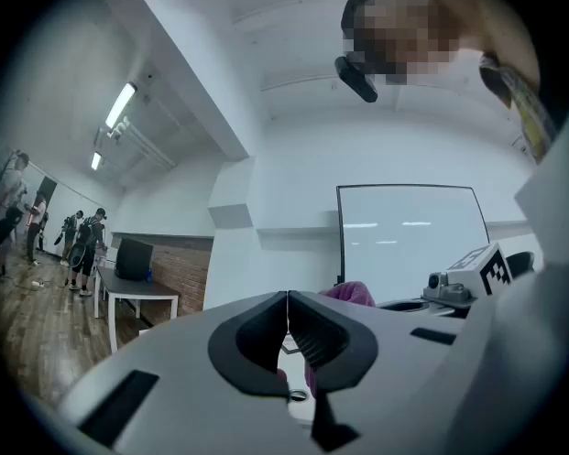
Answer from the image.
Given the surface at (x=405, y=200) and the surface at (x=309, y=145), return the one farther from the camera. Use a full sentence. Of the surface at (x=405, y=200) and the surface at (x=309, y=145), the one sitting further away is the surface at (x=309, y=145).
is the surface at (x=328, y=118) nearer to camera compared to the surface at (x=307, y=186) no
How far from the camera would you say the surface at (x=345, y=135) is in metres? A rough figure will do. Use a full sentence. Along the camera's viewing axis, the surface at (x=345, y=135) is 1.2 meters out.
Along the viewing direction, how far away is the surface at (x=326, y=129) in metres? A rough figure will do. Use a full sentence. The surface at (x=326, y=129) lies at roughly 1.4 meters from the camera.
The surface at (x=244, y=158) — depth in metres? A rough figure will do. Use a full sentence. The camera depth at the surface at (x=244, y=158) is 1.2 meters.
what is distance between the surface at (x=326, y=129) and the surface at (x=405, y=200)
Use metres. A rough figure will do. Use a full sentence. The vector from the surface at (x=326, y=129) to the surface at (x=405, y=200) has a length of 1.2 meters.
I'm wondering how far the surface at (x=309, y=145) is from the surface at (x=307, y=186). Use metres. A rough figure will do. Use a full sentence. The vector from the surface at (x=307, y=186) to the surface at (x=309, y=145) has a length of 0.6 meters.
